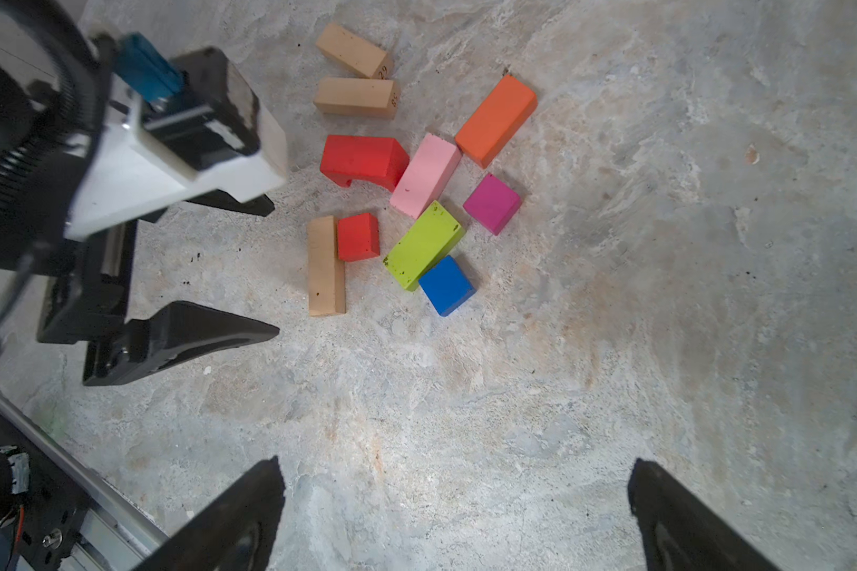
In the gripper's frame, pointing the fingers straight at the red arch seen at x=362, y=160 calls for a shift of 0.067 meters to the left and 0.041 meters up.
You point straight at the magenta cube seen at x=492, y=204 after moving 0.030 meters to the right and 0.018 meters up.
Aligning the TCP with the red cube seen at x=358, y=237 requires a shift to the left.
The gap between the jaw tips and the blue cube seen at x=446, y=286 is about 0.165 meters.
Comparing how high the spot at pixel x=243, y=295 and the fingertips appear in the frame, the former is higher.
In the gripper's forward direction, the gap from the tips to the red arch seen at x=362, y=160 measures 0.221 meters.
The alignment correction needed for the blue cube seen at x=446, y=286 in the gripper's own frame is 0.003 meters to the left and 0.031 meters down.
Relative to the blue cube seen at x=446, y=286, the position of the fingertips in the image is lower.
